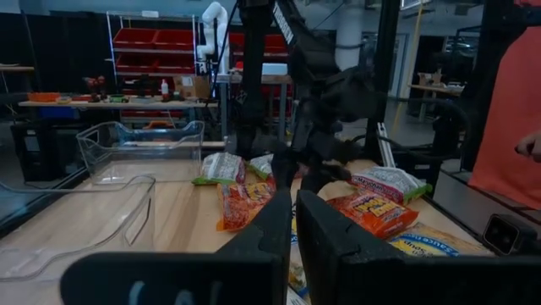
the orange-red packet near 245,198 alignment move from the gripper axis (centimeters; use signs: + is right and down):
-6.0, 18.9
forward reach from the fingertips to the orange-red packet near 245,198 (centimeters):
34.5
